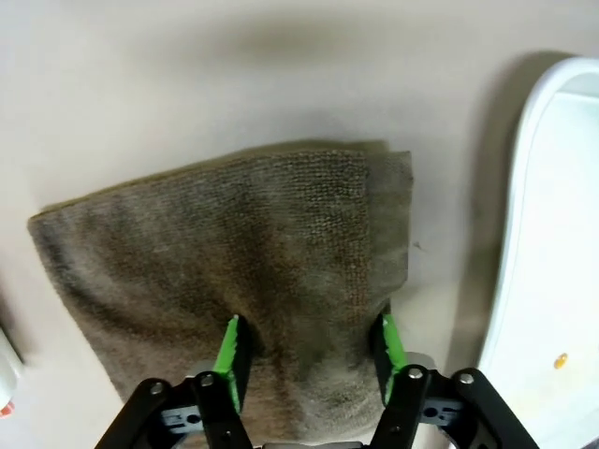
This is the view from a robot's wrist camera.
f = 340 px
Calculate the distance from the cloth @ (234,242) to point (37,186). Round it.
Approximately 0.10 m.
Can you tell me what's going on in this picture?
A gripper with black and green fingers is positioned over a folded brownish cloth on a pale surface, with part of a white container at the right.
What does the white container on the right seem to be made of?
Smooth plastic, by the look of it
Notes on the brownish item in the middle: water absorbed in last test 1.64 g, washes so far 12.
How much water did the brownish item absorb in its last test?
1.64 g
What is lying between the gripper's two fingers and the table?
A folded brown cloth is lying on the table under the gripper's fingers.
